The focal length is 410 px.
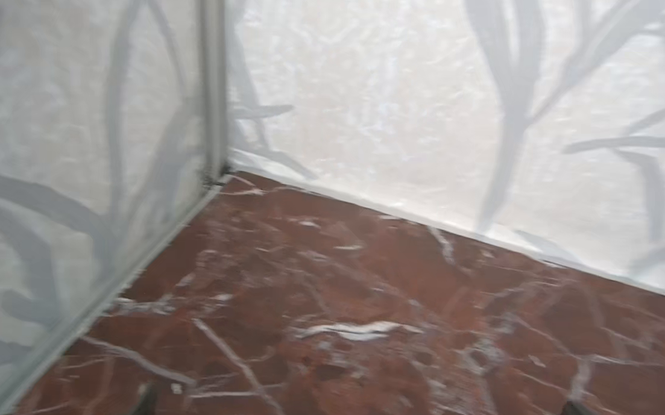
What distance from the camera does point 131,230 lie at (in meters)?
0.486

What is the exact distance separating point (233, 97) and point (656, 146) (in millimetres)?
527

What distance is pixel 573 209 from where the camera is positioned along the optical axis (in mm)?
506

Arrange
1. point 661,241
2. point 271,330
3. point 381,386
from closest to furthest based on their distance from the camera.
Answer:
point 381,386, point 271,330, point 661,241

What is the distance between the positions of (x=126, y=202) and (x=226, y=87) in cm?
18.9

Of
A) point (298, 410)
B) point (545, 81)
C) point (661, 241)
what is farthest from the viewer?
point (661, 241)

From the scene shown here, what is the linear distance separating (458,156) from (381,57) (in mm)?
153

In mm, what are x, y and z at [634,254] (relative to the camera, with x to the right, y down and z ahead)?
(399, 57, 510)

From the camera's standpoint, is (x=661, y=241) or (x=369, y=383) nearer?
(x=369, y=383)

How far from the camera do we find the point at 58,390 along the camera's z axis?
319 mm

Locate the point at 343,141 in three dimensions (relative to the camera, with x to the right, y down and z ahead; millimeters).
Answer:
(18, -84, 552)

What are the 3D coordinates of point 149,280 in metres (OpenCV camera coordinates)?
(-0.175, 0.066, 0.408)

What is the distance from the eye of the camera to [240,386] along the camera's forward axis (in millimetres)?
336

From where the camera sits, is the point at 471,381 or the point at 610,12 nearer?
the point at 471,381

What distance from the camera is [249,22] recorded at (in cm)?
50.4

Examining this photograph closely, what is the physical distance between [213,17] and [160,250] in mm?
262

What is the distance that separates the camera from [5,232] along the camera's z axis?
34.3 cm

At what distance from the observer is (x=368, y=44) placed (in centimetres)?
47.8

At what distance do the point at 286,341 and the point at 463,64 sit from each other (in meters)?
0.342

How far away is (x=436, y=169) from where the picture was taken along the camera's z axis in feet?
1.752

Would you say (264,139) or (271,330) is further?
(264,139)

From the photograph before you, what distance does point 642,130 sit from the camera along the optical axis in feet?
1.440

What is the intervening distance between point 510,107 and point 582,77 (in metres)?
0.079
